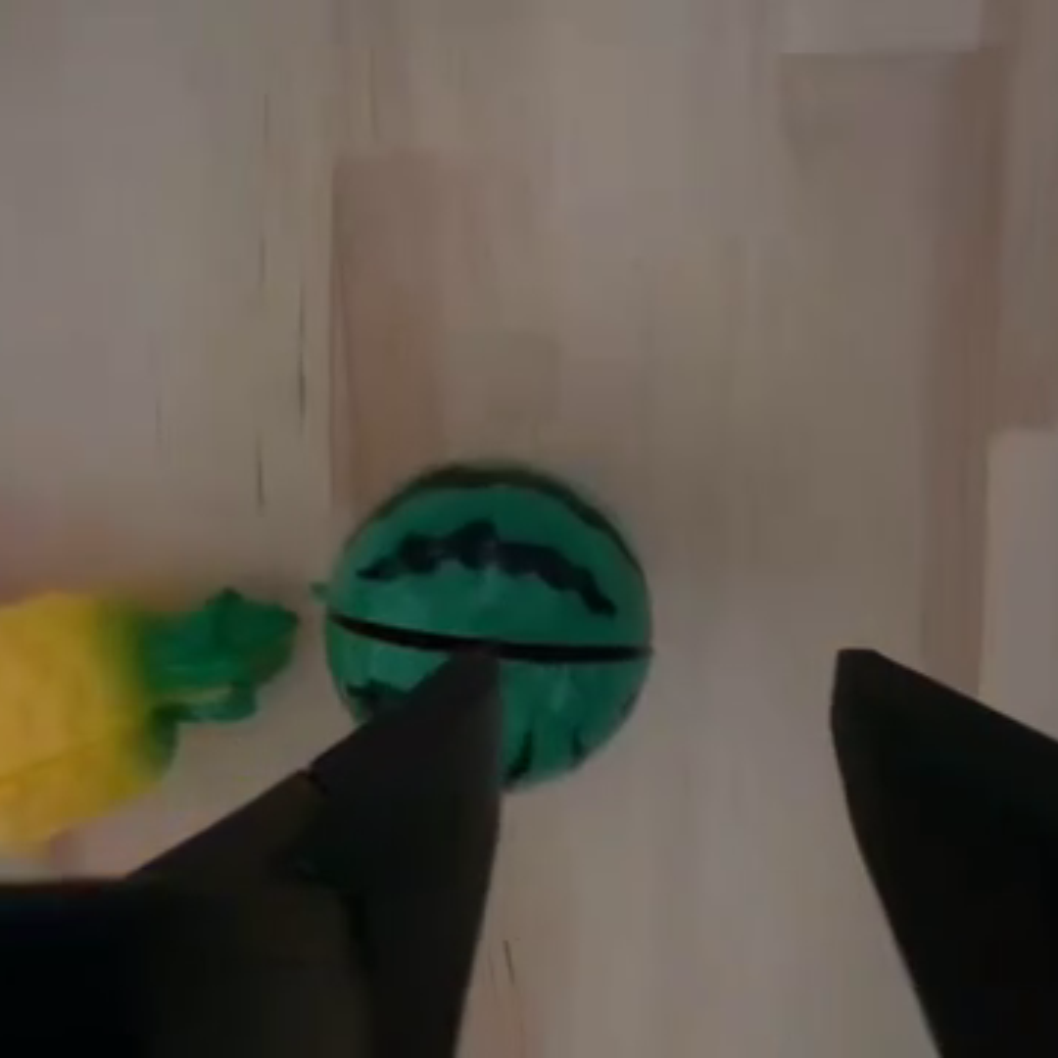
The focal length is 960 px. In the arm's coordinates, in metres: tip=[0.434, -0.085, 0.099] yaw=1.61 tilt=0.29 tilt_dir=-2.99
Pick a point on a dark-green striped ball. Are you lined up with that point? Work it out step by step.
Dark-green striped ball: at (489, 621)
Where the gripper would land: (656, 629)
Gap right in the image ≈ -0.027 m
Gap up in the image ≈ 0.004 m
Image right, in the arm's axes = (cos(yaw), sin(yaw)) = (cos(1.61), sin(1.61)) = (-0.039, 0.999)
Image up, in the arm's axes = (-sin(yaw), cos(yaw)) = (-0.999, -0.039)
Move = gap right · image right + gap up · image up = -0.027 · (-0.039, 0.999) + 0.004 · (-0.999, -0.039) = (-0.003, -0.027) m
Target = tip + move = (0.434, -0.085) + (-0.003, -0.027) = (0.431, -0.112) m
Distance to move = √((-0.003)² + (-0.027)²) = 0.027 m
Lined up (within 0.02 m)? 0.027 ≥ 0.02, so no
